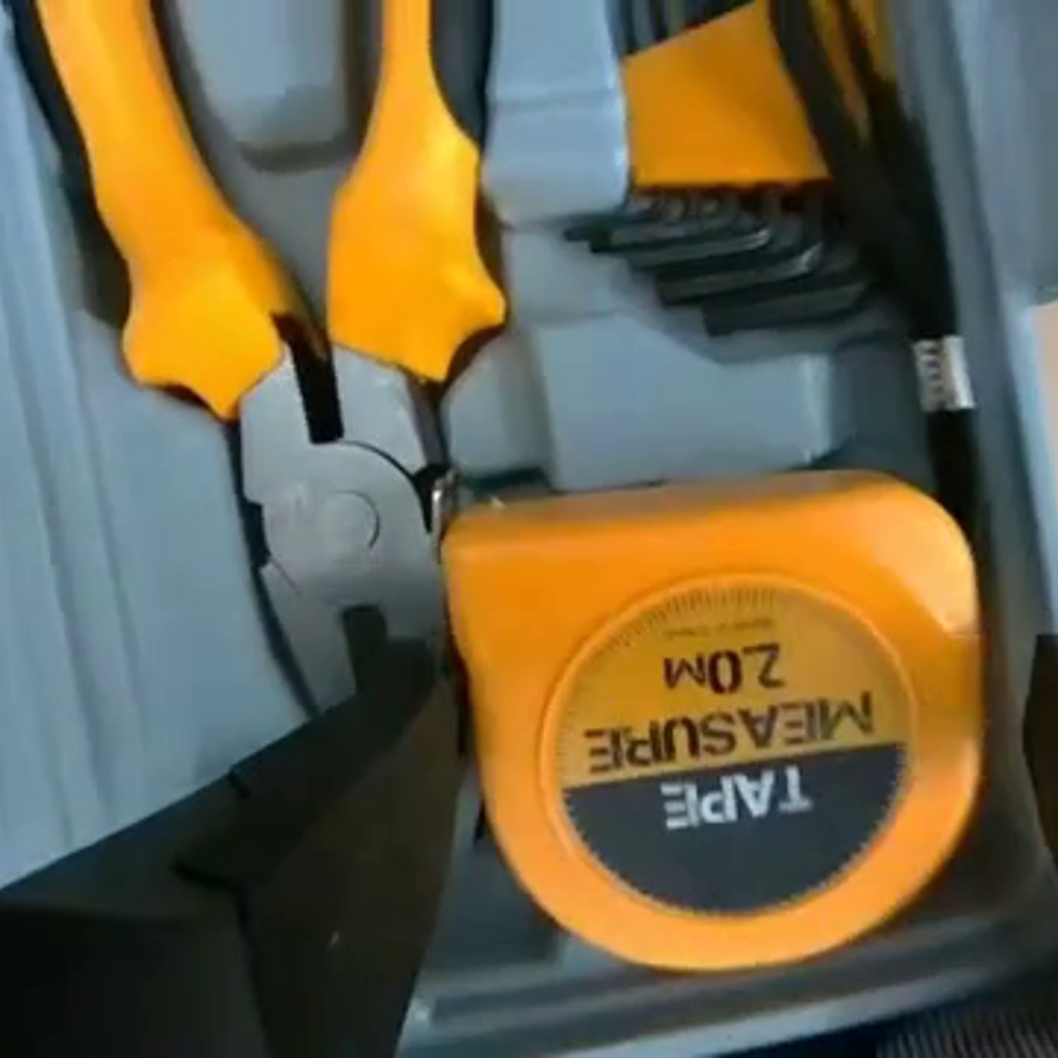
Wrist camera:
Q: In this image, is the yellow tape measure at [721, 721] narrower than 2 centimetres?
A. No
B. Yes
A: A
